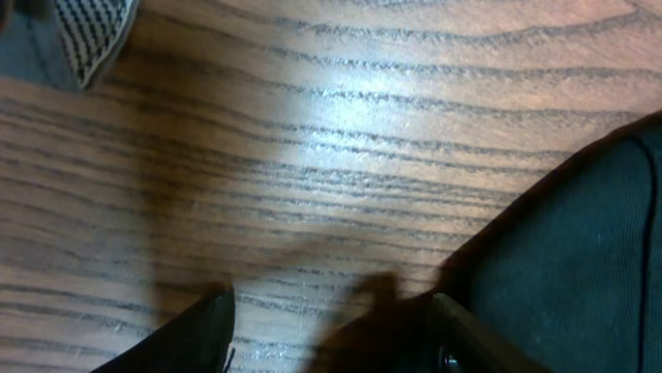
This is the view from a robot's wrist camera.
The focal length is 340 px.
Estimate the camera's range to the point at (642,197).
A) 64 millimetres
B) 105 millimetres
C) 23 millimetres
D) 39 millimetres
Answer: B
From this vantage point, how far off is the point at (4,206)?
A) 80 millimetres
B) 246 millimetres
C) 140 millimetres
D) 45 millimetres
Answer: A
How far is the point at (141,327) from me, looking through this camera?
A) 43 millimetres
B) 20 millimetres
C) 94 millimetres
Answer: C
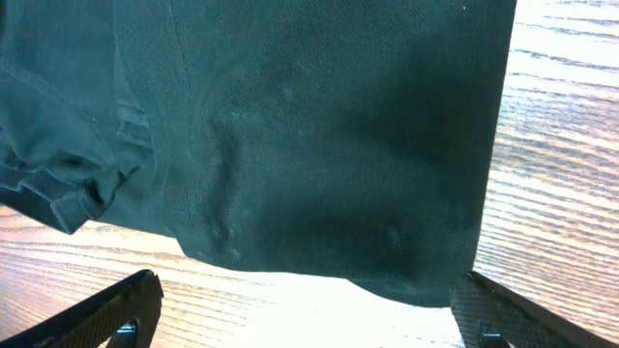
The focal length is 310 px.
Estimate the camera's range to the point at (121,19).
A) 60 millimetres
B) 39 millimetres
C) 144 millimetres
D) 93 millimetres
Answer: C
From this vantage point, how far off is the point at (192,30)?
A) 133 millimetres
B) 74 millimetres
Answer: A
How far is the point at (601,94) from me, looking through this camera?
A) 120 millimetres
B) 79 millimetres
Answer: A
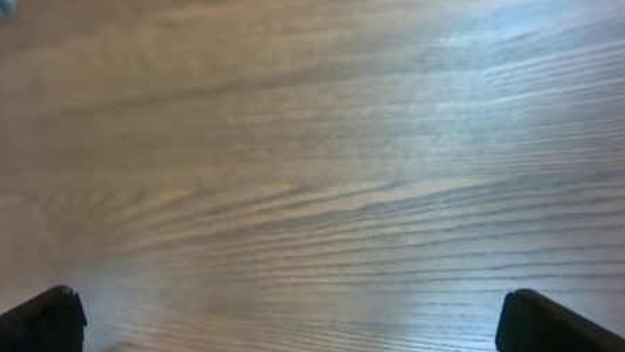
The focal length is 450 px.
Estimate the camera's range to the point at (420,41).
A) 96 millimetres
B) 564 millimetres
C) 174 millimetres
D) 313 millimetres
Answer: D
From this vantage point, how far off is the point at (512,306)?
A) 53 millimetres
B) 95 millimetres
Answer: B
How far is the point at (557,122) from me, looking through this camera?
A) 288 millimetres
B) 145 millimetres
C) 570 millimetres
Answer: A
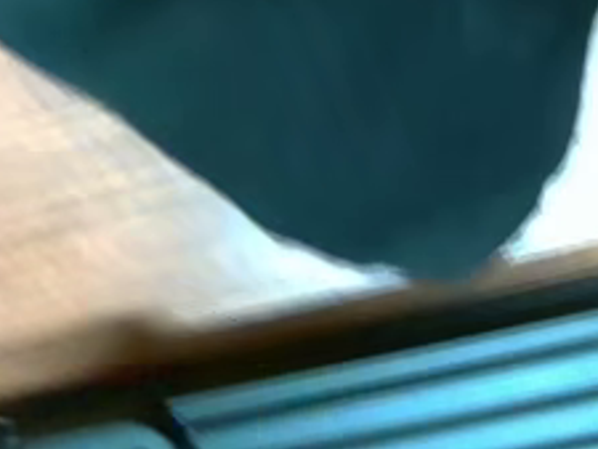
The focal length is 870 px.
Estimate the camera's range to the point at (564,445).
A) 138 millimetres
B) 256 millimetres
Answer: B
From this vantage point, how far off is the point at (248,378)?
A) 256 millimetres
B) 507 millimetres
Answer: A
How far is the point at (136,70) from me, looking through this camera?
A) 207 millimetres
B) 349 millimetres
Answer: A
